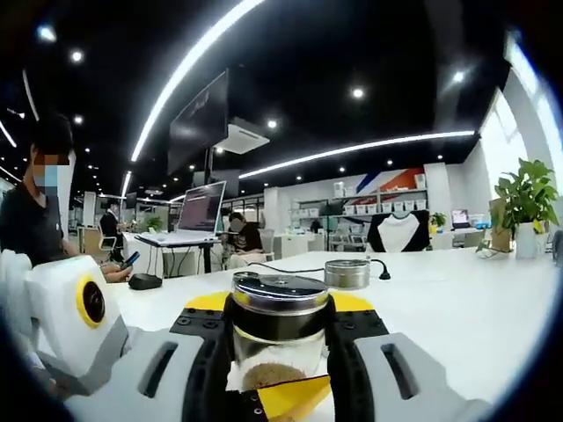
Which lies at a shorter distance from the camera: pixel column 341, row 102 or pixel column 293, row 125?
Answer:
pixel column 341, row 102
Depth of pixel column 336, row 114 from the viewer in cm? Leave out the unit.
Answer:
301
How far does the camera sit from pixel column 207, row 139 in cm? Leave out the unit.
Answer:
69
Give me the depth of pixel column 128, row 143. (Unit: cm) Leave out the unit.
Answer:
314
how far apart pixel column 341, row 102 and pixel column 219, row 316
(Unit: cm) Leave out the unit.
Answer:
337
